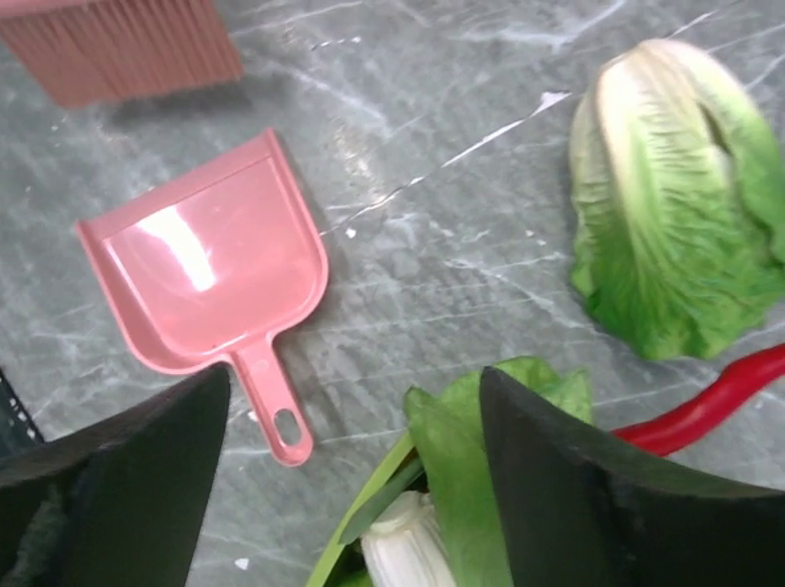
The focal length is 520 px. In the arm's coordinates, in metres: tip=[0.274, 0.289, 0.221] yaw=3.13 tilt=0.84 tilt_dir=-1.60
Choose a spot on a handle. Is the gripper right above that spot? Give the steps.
Handle: at (257, 364)
Where the gripper would land: (361, 331)
Offset right in the image ≈ -0.065 m
Offset up in the image ≈ -0.019 m
Image right, in the arm's axes = (cos(yaw), sin(yaw)) = (cos(3.13), sin(3.13)) = (-1.000, 0.012)
Image up, in the arm's axes = (-sin(yaw), cos(yaw)) = (-0.012, -1.000)
Move = offset right × image right + offset up × image up = -0.065 × (-1.000, 0.012) + (-0.019) × (-0.012, -1.000) = (0.065, 0.018) m
Goal = tip + move = (0.274, 0.289) + (0.065, 0.018) = (0.339, 0.307) m
Distance to move = √(0.065² + 0.018²) = 0.067 m
Lined up (within 0.02 m)? 0.067 ≥ 0.02, so no
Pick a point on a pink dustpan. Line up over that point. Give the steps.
Pink dustpan: at (209, 263)
Where the gripper would land: (361, 331)
Offset right in the image ≈ -0.103 m
Offset up in the image ≈ 0.046 m
Image right, in the arm's axes = (cos(yaw), sin(yaw)) = (cos(3.13), sin(3.13)) = (-1.000, 0.012)
Image up, in the arm's axes = (-sin(yaw), cos(yaw)) = (-0.012, -1.000)
Move = offset right × image right + offset up × image up = -0.103 × (-1.000, 0.012) + 0.046 × (-0.012, -1.000) = (0.102, -0.047) m
Goal = tip + move = (0.274, 0.289) + (0.102, -0.047) = (0.376, 0.242) m
Distance to move = √(0.102² + (-0.047)²) = 0.112 m
Lined up before moving (within 0.02 m)? 0.112 ≥ 0.02, so no
